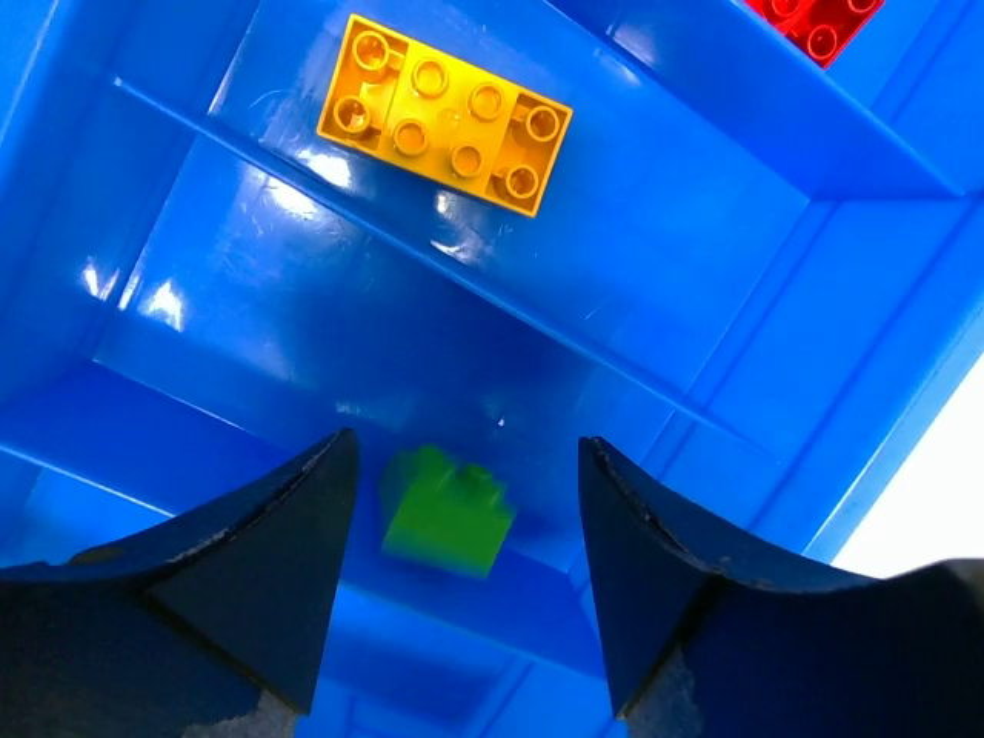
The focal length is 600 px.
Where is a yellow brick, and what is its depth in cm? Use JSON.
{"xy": [408, 103], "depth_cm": 15.8}
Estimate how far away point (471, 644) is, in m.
0.234
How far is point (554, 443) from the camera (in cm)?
21.5
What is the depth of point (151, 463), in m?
0.157
